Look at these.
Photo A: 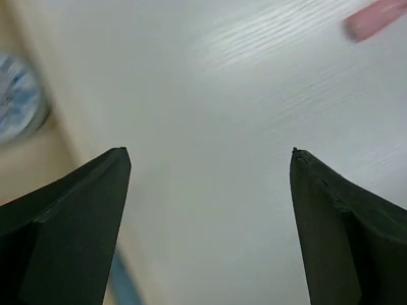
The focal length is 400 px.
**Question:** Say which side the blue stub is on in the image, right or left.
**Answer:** Left

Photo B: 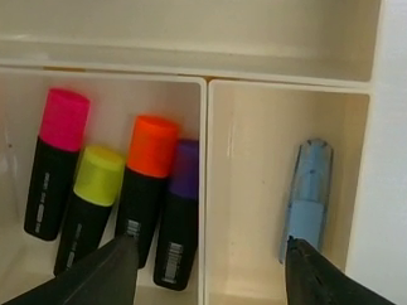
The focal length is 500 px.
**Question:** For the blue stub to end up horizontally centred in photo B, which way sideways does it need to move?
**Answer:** Left

